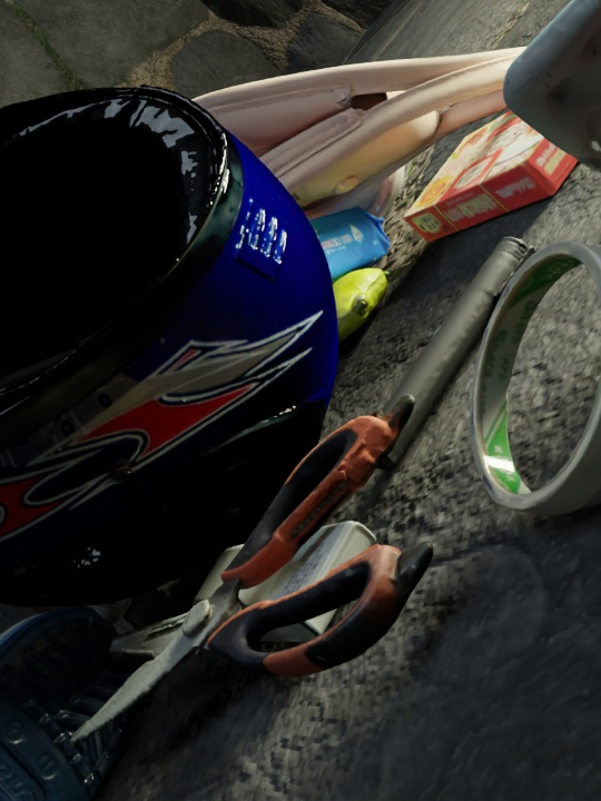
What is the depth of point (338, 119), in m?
0.635
